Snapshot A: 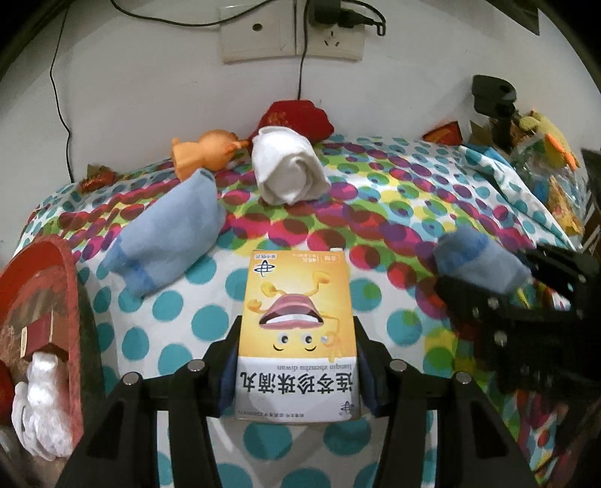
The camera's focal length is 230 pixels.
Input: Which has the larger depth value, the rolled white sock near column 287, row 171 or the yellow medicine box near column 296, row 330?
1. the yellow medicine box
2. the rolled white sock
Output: 2
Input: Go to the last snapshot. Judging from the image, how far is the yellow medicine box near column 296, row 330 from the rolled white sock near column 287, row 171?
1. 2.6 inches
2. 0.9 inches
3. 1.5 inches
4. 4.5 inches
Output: 4
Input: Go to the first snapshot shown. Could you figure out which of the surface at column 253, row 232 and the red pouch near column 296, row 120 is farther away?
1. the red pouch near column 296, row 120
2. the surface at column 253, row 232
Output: 1
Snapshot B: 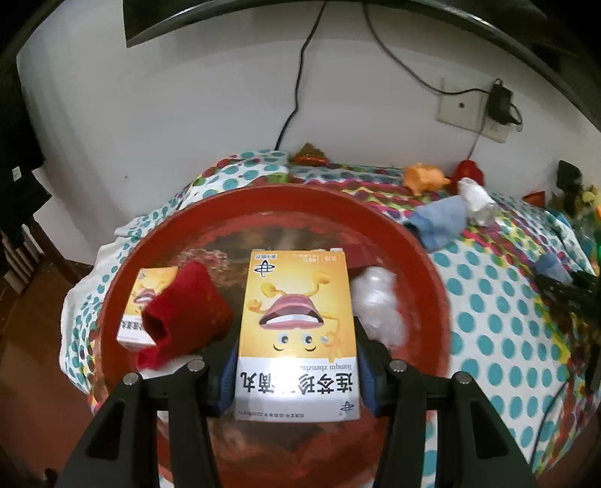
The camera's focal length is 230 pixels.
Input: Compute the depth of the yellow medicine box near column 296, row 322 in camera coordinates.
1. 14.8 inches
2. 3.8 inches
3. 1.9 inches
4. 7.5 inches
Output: 2
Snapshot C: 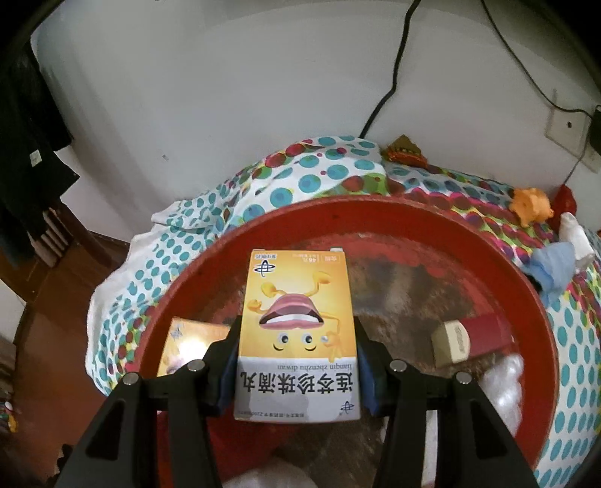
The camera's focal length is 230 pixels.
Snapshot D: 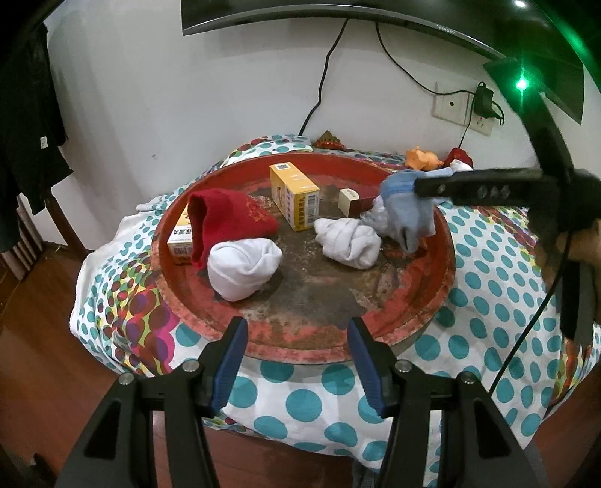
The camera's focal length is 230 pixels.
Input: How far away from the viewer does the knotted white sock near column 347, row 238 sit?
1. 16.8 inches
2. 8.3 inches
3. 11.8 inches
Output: 2
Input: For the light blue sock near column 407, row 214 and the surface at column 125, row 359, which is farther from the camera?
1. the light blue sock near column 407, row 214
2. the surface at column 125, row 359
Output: 2
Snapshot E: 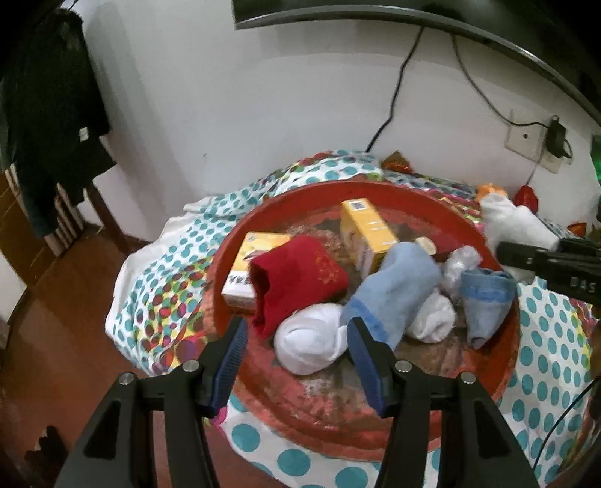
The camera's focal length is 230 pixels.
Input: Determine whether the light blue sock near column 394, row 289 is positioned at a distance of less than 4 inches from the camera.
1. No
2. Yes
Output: 1
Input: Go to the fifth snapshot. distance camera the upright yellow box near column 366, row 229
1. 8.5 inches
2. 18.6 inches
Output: 1
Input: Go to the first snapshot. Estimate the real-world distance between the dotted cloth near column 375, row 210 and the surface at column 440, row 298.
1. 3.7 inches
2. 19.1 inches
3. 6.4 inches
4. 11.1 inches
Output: 1
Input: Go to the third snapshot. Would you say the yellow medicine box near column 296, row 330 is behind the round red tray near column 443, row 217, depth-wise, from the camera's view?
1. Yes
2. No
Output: 2
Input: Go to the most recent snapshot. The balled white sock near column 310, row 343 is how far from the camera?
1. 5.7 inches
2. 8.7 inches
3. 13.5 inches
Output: 1
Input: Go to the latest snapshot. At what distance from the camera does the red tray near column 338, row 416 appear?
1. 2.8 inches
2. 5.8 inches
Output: 2
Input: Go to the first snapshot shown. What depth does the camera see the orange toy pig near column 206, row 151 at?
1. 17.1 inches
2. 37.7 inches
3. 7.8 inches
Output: 3
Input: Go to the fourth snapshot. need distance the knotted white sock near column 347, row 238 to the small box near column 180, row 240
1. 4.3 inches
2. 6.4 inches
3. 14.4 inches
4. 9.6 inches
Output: 2
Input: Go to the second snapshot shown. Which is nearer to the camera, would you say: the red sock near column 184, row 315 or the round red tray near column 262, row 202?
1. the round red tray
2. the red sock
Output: 2
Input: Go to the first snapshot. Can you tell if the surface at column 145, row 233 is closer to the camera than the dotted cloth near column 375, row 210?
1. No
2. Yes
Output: 2
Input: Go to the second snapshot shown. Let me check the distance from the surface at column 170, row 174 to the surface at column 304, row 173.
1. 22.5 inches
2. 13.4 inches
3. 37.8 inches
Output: 2
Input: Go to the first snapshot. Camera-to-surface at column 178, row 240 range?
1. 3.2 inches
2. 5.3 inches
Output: 2
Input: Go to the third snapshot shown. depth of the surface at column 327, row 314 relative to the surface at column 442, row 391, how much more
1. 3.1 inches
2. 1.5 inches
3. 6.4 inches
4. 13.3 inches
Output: 2
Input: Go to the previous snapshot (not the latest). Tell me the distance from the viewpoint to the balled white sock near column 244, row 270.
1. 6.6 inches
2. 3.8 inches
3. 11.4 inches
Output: 1
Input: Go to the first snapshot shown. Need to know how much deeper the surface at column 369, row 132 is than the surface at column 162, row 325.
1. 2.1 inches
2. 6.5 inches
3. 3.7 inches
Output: 2
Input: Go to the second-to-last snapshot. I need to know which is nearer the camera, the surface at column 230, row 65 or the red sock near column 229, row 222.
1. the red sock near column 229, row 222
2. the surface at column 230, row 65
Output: 1
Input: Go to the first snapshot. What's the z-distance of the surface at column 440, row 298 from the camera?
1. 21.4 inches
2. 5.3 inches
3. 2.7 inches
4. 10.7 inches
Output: 2
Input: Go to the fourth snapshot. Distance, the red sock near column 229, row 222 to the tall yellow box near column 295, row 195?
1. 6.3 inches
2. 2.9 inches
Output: 2
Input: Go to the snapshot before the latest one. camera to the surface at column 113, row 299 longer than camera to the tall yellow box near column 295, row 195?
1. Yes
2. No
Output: 1
